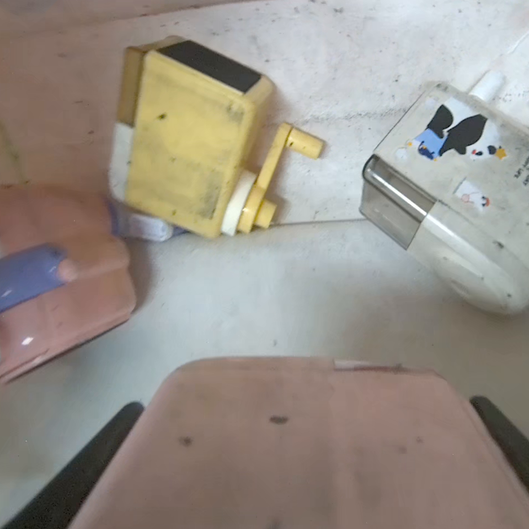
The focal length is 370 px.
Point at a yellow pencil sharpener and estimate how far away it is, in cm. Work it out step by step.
Position in the image: (194, 99)
Endpoints: (166, 220), (240, 64)
Apparent span = √((240 − 166)² + (220 − 64)²) = 173 px
Physical span ≈ 8.3 cm
Distance from the camera = focal length × physical span / apparent span = 370 × 8.3 / 173 = 17.8 cm
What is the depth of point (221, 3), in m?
0.18
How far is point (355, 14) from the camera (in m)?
0.18
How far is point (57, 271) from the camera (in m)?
0.16
